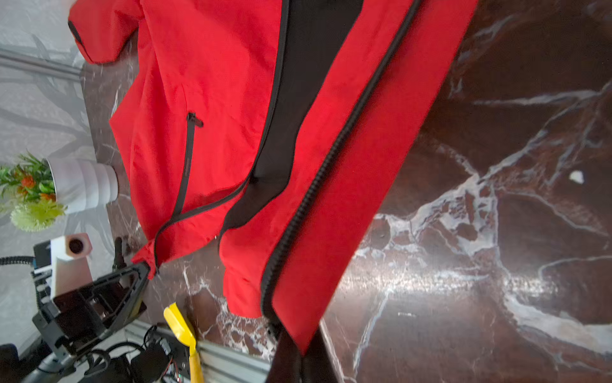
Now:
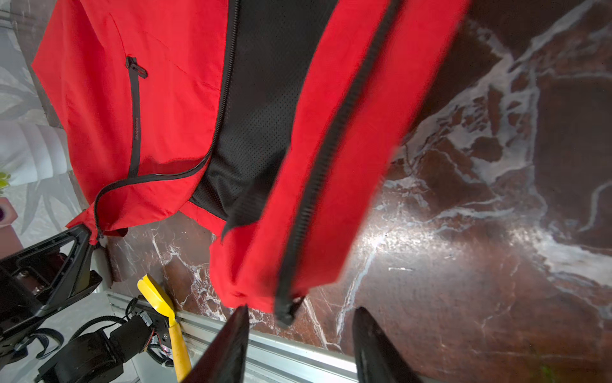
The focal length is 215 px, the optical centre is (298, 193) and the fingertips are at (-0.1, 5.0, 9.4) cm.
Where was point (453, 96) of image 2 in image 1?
[442, 193]
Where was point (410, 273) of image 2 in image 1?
[415, 318]
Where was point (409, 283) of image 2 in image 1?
[414, 327]
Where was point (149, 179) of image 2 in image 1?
[195, 212]
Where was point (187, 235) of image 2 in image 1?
[219, 270]
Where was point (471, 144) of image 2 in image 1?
[456, 227]
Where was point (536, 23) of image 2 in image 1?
[491, 158]
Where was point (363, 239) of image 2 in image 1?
[377, 288]
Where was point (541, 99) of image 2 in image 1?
[499, 204]
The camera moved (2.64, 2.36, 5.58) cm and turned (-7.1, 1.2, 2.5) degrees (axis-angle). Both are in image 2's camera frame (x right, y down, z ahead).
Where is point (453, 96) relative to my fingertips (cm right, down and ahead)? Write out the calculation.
Same point in image 1: (442, 193)
Lens distortion: small, but non-square pixels can throw off triangulation
Depth: about 11.9 cm
Right of the camera: about 8.6 cm
Down from the camera: about -5.0 cm
From the fingertips = (right, down, depth) - fingertips = (8.6, -5.0, 11.9) - (-0.1, 5.0, 9.4) = (8.7, -10.0, 2.5) cm
Would the fingertips close on that exact spot? no
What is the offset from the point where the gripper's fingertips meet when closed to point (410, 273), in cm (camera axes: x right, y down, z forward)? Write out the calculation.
Same point in image 1: (415, 318)
Lens distortion: small
Corrected for the turn = (415, 318) rotated by (7.1, -1.2, -2.5) degrees = (407, 279)
Shift in y = 279 - 273 = 6 px, too small to triangulate
Depth: about 15.3 cm
Right of the camera: about 8.0 cm
Down from the camera: about 5.3 cm
From the fingertips = (right, down, depth) - fingertips = (8.0, 5.3, 15.3) - (-0.1, 5.0, 9.4) = (8.1, 0.3, 5.9) cm
Would the fingertips close on that exact spot? no
